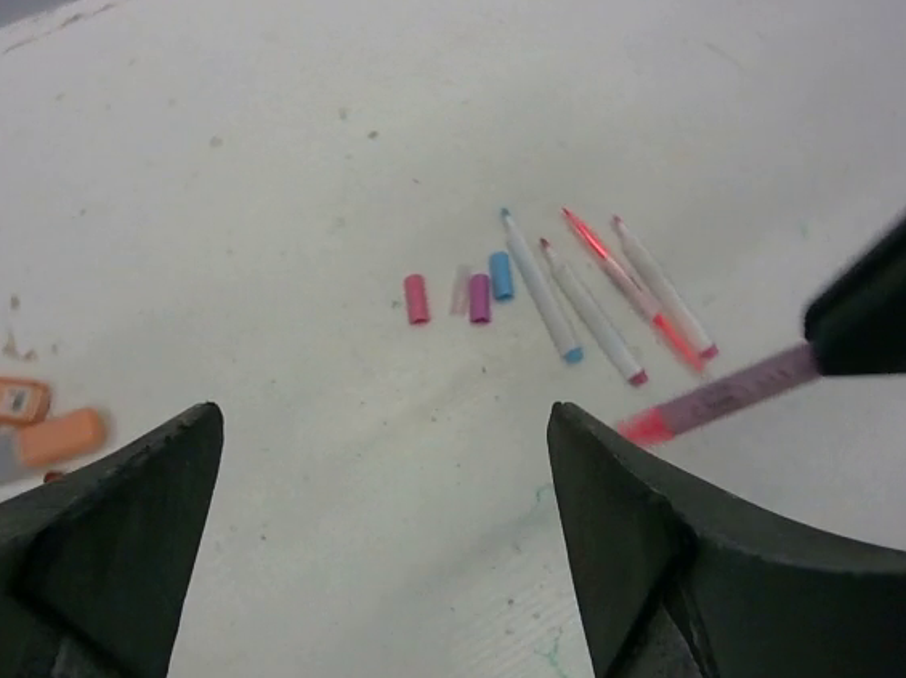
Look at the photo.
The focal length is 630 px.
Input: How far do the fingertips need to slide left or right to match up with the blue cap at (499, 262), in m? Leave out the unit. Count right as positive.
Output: +0.06
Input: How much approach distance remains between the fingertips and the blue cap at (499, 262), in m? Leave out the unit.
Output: 0.21
